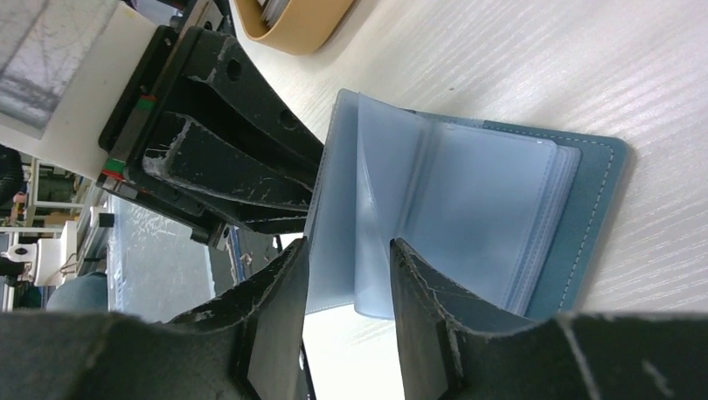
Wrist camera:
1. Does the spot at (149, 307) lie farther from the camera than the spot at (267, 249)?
Yes
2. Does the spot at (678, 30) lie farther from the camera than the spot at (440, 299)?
Yes
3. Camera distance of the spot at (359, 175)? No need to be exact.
Roughly 163 millimetres
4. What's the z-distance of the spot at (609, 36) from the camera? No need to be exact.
Roughly 141 millimetres
